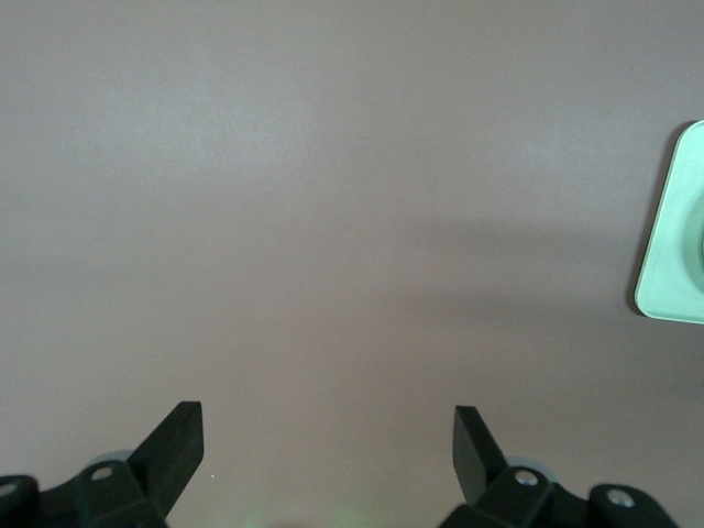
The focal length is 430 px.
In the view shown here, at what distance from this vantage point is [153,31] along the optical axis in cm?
52.4

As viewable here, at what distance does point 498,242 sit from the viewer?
0.579 metres

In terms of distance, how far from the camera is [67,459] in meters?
0.645

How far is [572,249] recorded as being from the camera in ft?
1.906

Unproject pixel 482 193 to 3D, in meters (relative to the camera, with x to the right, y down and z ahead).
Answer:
(0.168, -0.101, 0.565)

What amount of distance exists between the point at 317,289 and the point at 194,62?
0.331 m

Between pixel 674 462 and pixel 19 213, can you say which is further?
pixel 674 462

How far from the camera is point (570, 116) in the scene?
54.6 centimetres

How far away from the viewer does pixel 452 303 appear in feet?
1.955

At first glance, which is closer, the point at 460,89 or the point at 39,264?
the point at 460,89

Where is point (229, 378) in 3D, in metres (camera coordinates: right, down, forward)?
(-0.183, 0.160, 0.619)

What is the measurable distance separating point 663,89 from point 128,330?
2.581 ft

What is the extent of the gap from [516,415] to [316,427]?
0.299 m

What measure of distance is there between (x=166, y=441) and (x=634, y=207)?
2.081 feet

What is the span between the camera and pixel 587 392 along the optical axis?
2.048ft

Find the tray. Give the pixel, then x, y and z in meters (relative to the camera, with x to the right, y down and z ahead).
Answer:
(671,264), at (0.435, -0.006, 0.581)

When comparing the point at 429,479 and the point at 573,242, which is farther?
the point at 429,479

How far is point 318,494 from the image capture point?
658 mm
